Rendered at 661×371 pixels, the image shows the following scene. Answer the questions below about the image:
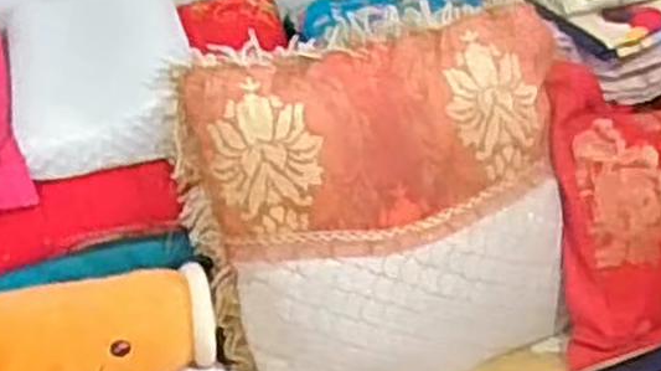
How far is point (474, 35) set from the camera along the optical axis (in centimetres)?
160.6

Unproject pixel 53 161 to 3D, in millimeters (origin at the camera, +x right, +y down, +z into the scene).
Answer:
(-430, -36, 1557)

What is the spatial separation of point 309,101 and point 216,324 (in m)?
0.397

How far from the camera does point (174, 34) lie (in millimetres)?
1994

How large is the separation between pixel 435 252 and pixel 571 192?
25.8 centimetres

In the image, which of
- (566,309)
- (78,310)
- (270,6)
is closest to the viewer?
(78,310)

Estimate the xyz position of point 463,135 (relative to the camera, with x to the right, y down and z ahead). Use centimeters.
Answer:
(20.8, -7.8, 154.3)

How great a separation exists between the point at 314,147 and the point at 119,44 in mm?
669

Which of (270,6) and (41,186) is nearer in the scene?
(41,186)

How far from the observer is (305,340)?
5.094 ft

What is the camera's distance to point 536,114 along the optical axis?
1.601 m

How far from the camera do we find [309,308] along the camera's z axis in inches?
60.40

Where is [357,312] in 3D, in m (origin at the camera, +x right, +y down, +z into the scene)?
(0.043, 0.197, 1.536)

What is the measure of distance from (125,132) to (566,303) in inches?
30.23

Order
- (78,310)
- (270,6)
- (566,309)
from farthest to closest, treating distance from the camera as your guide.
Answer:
(270,6)
(566,309)
(78,310)

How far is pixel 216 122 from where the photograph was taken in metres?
1.497

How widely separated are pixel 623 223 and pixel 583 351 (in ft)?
0.721

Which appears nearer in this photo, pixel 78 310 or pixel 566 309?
pixel 78 310

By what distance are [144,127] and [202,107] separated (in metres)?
0.102

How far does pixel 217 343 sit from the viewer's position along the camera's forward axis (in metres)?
1.599

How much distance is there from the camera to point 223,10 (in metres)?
1.943

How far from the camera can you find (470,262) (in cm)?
157.0

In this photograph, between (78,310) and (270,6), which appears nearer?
(78,310)
